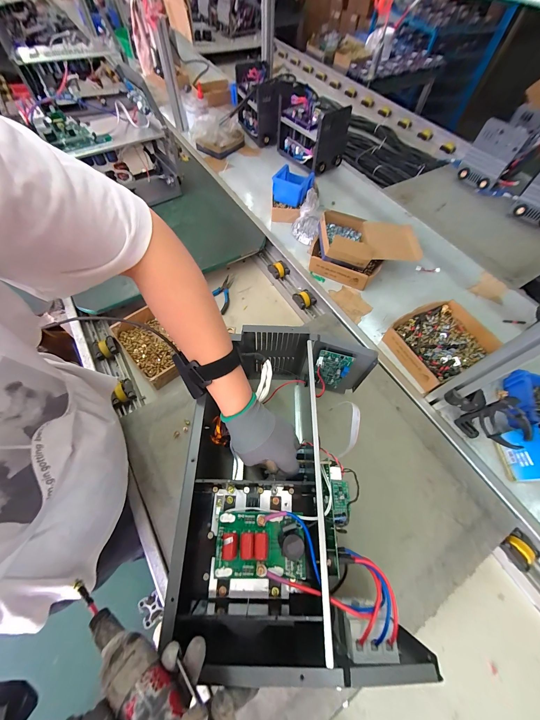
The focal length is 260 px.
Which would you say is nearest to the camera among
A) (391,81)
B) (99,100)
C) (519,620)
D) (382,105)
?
(519,620)

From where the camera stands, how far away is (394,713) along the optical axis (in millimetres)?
450

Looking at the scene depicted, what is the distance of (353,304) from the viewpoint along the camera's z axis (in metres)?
0.76

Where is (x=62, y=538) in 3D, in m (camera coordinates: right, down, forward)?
(-0.257, 0.221, 0.328)

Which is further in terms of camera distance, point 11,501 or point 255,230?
point 255,230

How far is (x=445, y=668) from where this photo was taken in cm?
47.4

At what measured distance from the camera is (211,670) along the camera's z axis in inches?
10.54

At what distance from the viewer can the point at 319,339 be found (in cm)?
46.3

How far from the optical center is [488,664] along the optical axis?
481 mm

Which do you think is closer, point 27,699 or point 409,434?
point 27,699

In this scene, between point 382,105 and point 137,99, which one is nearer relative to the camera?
point 137,99

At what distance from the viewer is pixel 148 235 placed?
25.1 centimetres

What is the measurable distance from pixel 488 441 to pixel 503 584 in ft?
0.91

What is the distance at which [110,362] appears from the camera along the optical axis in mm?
711

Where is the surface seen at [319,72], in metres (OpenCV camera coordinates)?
(0.296, -1.734, 1.598)

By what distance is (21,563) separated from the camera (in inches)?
11.58

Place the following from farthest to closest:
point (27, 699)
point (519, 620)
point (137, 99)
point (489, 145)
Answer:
point (489, 145) > point (137, 99) > point (519, 620) > point (27, 699)

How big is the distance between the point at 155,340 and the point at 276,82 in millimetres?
1037

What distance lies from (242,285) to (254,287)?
1.74 inches

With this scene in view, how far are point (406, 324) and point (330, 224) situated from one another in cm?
38.7

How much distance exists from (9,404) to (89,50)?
174.8 centimetres

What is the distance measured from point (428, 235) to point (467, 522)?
0.86 meters

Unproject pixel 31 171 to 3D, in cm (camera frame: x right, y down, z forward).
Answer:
(-16.8, -13.3, 18.7)
